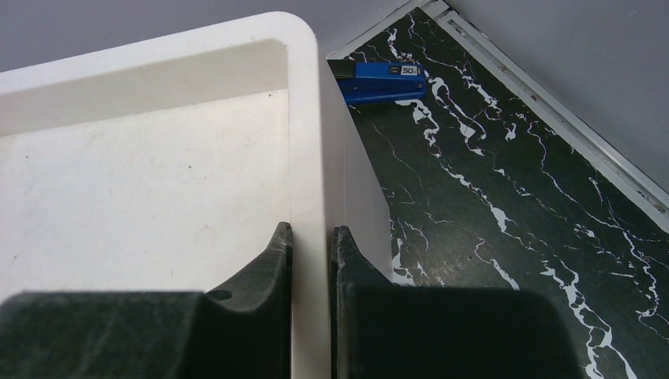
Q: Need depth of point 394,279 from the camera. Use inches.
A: Point 394,279 sits about 14.7 in away.
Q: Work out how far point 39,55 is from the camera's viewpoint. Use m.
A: Roughly 0.319 m.
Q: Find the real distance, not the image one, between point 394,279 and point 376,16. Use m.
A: Roughly 0.364 m.
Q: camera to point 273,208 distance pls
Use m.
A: Its depth is about 0.176 m.
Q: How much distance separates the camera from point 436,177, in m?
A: I'd say 0.398 m.
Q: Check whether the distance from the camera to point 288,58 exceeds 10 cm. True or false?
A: True
